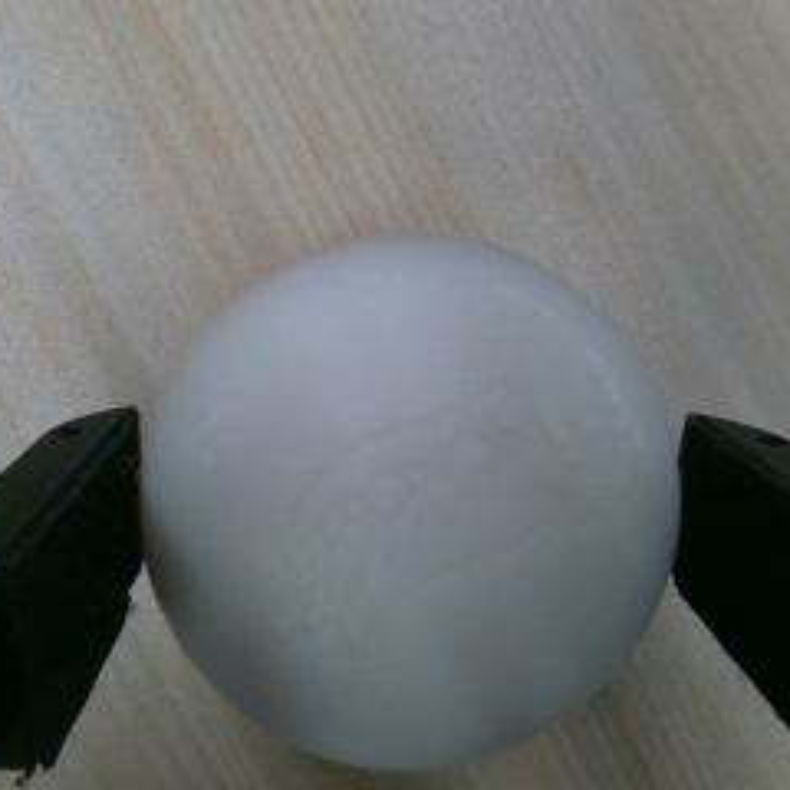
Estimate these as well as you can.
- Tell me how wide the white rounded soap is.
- 6.3 centimetres
